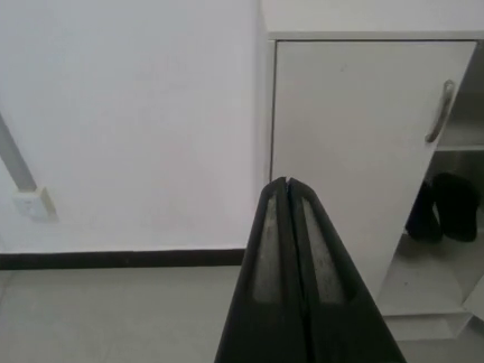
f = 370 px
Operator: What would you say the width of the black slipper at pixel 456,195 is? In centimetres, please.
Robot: 8.4 centimeters
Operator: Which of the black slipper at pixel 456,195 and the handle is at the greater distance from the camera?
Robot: the black slipper
